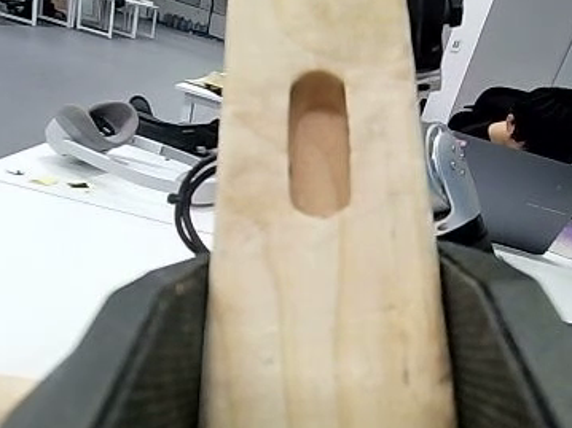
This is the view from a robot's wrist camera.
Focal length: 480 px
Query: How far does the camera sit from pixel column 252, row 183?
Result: 8.6 cm
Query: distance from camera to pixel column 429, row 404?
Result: 7.1 cm
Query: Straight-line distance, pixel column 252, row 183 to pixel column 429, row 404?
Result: 4.7 cm
